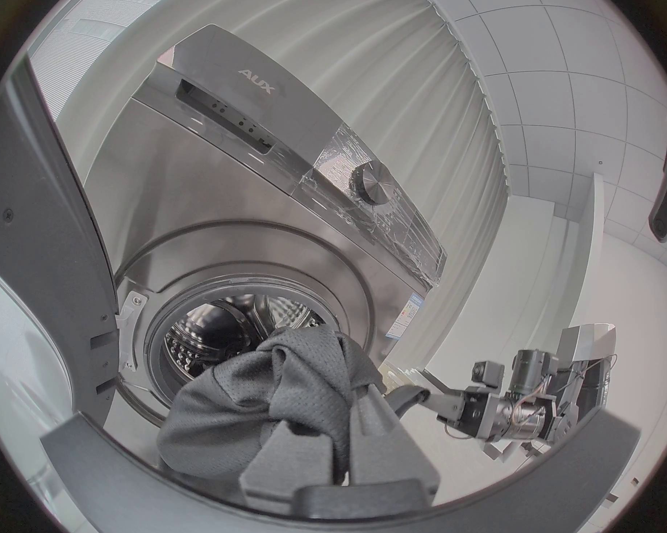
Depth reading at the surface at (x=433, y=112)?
0.86 m.
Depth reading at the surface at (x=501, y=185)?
1.74 m.
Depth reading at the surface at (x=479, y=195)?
1.43 m.
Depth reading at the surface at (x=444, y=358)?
1.94 m.
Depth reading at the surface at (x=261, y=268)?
0.22 m.
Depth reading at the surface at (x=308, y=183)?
0.20 m.
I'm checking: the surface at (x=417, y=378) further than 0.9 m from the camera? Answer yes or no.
Yes.
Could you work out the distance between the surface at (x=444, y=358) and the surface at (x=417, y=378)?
0.41 m.
